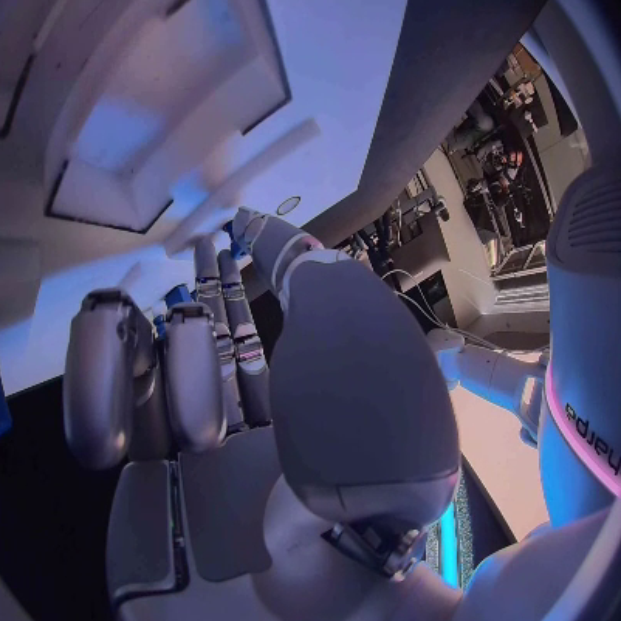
How far away does the spot at (387,144) sit from the point where this was shot? -> 177 mm
Camera-to-spot at (434,236) range? -> 1278 mm
Does the spot at (408,132) fall at a range of less than 100 mm from the camera? (yes/no) -> no
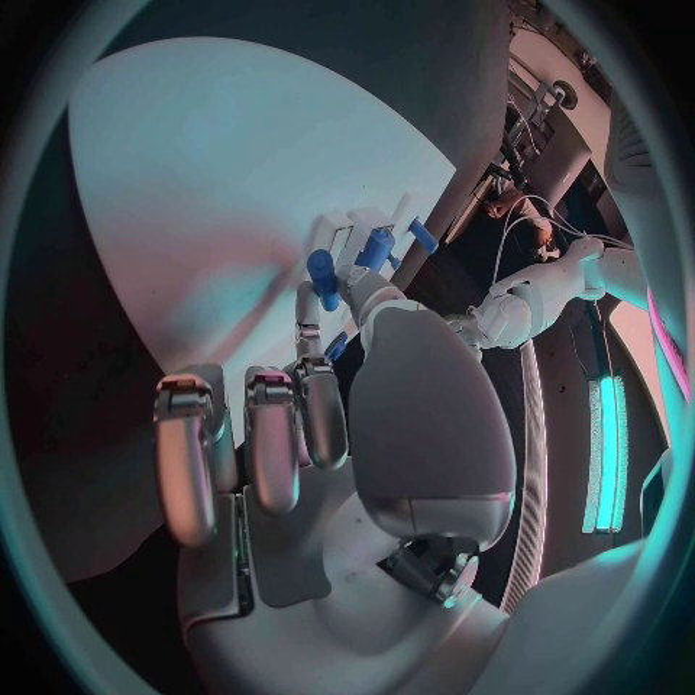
How far away does the spot at (340,248) sit from the point where this was shot? -> 133 mm
Camera-to-spot at (495,368) range? -> 1607 mm
Does the spot at (283,257) fall at a range of less than 210 mm from the camera? (yes/no) -> yes
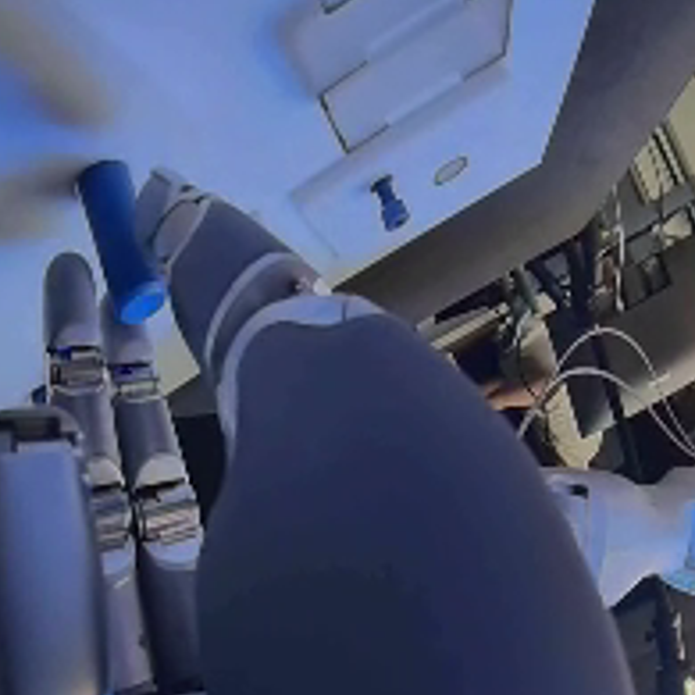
How far away does the peg located at (126,237) sit from the point where this was shot? -> 121 mm
Camera-to-spot at (44,204) range? -> 137 mm
Does the spot at (547,169) fall at a range of less than 210 mm from the camera? (yes/no) -> no
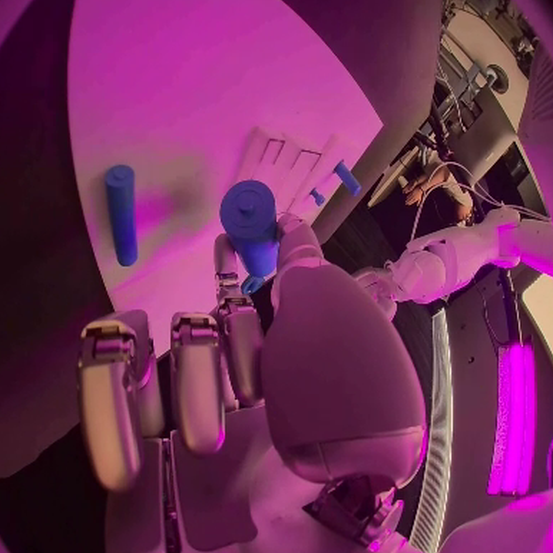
How far away does the blue cylinder located at (119,212) sit from the point where this was shot? -> 72 mm
Camera-to-spot at (125,151) range? -> 68 mm
Does the spot at (215,164) fall at a range of less than 200 mm from the camera? (yes/no) -> yes
